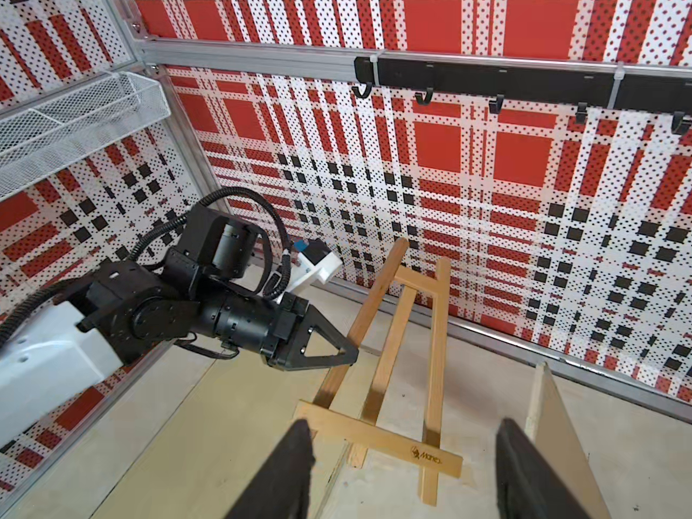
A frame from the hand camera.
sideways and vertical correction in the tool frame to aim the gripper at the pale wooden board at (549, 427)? Go 11 centimeters to the right and 15 centimeters down.
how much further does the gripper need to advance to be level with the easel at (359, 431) Approx. 16 centimeters.
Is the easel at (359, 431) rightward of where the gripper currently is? Nope
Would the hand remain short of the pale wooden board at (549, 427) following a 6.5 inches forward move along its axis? Nope
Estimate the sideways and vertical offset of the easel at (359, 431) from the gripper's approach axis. The in-plane displacement from the gripper axis to the easel at (359, 431) amounts to 4 centimeters to the left and 21 centimeters down.
